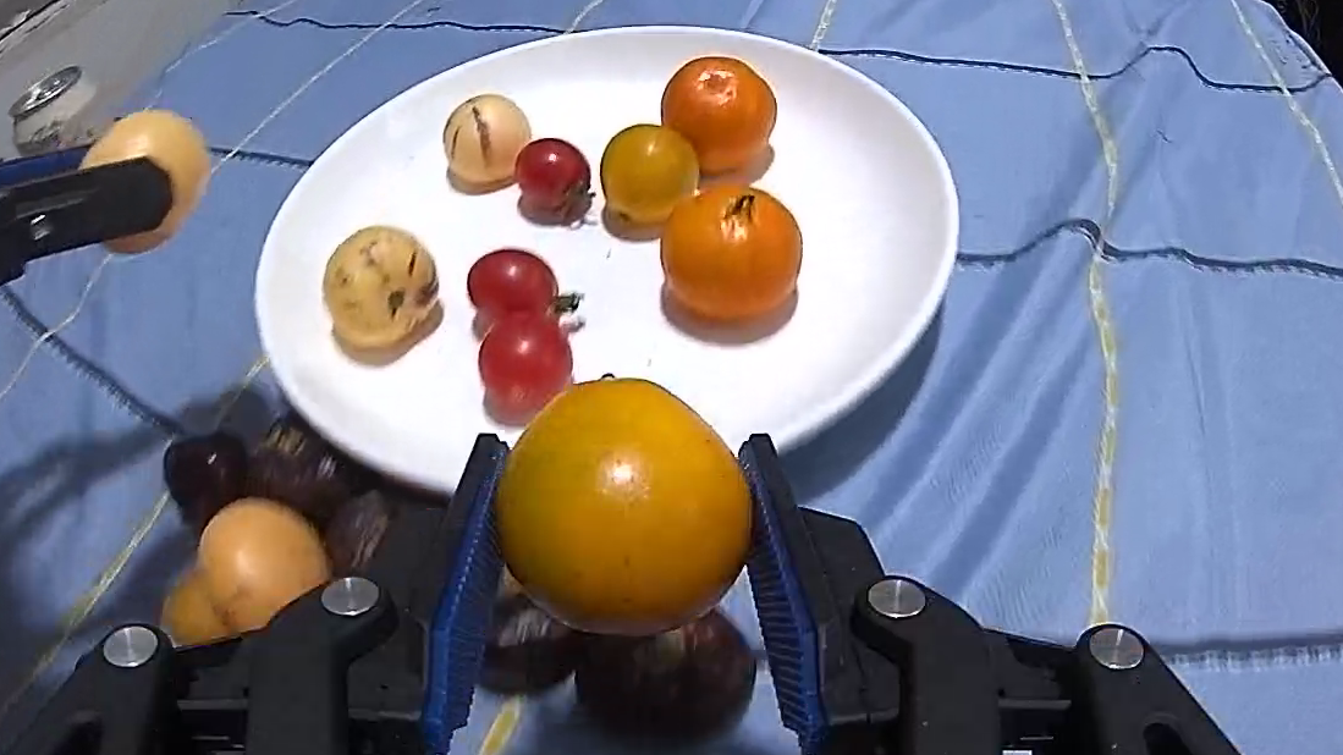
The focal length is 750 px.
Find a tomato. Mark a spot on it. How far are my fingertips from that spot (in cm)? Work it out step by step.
Where the fingertips would meet: at (633, 473), depth ~ 12.9 cm
Tomato: at (622, 507), depth ~ 9.4 cm
Forward = object depth - fingertip depth = 9.4 - 12.9 = -3.5 cm
Right of the fingertips ~ -0.2 cm
Down from the fingertips ~ -0.5 cm
Distance = sqrt(forward**2 + right**2 + down**2) = sqrt((-3.5)**2 + (-0.2)**2 + (-0.5)**2) = 3.5 cm
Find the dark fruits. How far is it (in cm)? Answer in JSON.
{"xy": [304, 484], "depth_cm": 20.7}
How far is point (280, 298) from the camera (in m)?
0.252
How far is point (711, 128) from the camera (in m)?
0.288
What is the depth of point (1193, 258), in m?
0.243
